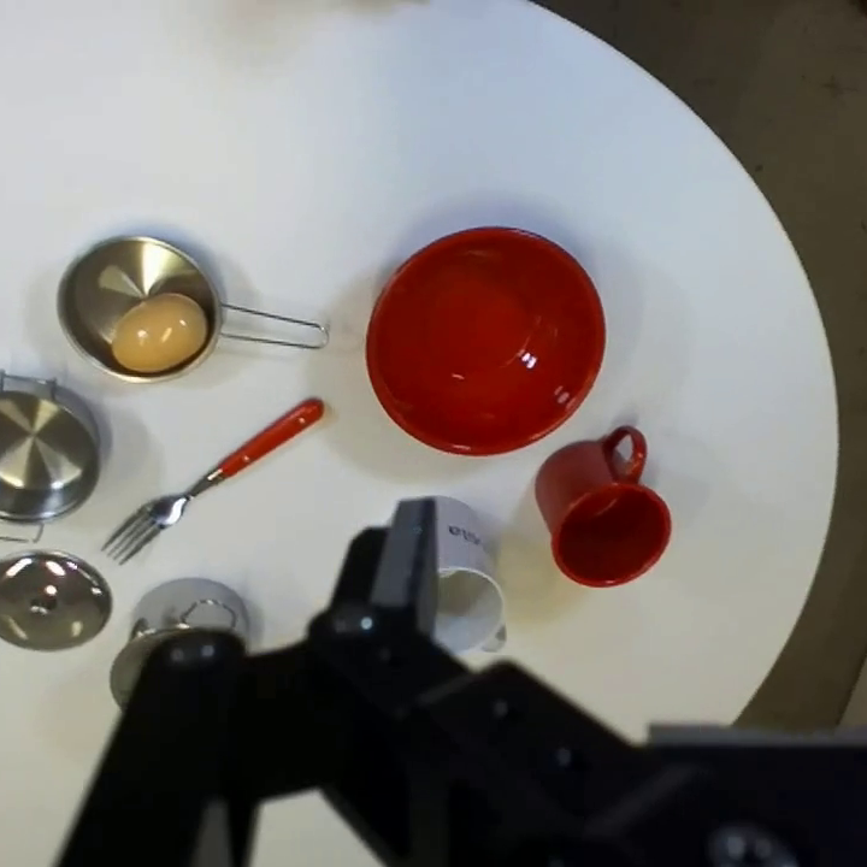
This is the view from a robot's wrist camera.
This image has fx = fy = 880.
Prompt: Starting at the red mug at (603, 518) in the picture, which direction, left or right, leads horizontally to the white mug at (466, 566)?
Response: Left.

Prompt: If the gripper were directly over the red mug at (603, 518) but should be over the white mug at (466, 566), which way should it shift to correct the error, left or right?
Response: Left.

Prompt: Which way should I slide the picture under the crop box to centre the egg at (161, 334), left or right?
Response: Right.

